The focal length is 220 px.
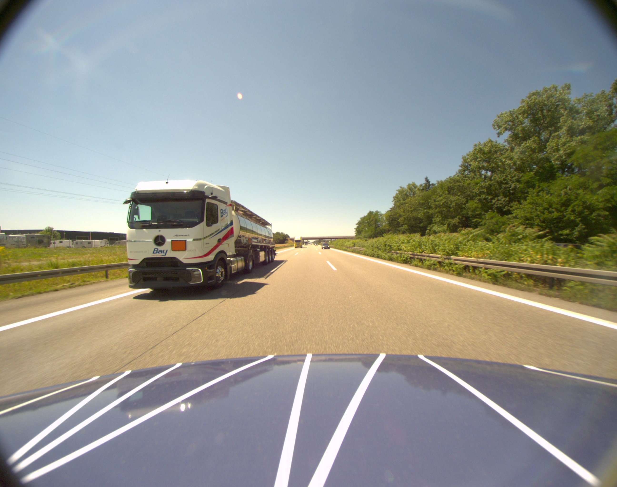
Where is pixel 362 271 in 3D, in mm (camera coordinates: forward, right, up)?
(11683, 2830, -1390)

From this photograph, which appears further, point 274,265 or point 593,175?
point 593,175

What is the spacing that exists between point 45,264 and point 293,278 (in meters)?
13.7

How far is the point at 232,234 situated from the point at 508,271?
32.5 feet

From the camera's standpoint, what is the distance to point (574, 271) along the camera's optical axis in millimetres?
5727

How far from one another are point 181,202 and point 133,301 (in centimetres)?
341

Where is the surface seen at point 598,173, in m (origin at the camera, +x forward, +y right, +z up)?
(28.38, 37.79, 9.41)

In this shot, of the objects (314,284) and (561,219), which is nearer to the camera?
(314,284)

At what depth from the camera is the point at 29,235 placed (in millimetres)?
41235

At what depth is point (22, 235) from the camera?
39052 mm

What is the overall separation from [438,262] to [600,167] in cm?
3560

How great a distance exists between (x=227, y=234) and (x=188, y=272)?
2325 mm

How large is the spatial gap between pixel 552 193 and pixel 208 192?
4942 centimetres

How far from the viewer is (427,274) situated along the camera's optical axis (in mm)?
10137

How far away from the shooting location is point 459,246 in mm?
9975

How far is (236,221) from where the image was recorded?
10271mm

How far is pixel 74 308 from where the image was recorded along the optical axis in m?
6.18

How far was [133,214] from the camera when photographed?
6.78m

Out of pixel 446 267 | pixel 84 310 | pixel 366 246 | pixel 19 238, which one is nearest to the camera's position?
pixel 84 310

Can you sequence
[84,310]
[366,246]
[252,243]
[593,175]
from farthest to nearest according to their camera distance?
[593,175] > [366,246] > [252,243] > [84,310]

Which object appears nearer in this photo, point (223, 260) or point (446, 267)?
point (223, 260)

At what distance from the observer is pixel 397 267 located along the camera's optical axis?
13.3 meters

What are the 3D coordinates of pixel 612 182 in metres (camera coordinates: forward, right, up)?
(26.74, 37.32, 7.77)
